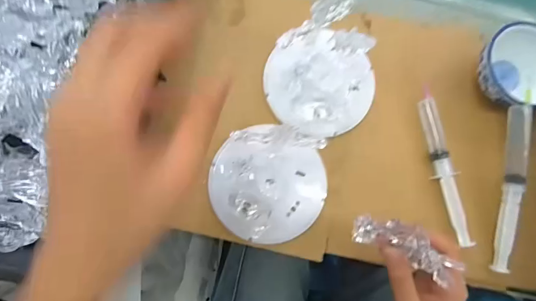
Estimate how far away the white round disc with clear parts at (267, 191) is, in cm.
37.2
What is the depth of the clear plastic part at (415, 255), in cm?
28.2
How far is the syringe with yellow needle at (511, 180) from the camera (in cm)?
38.2
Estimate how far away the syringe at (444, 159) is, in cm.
39.6
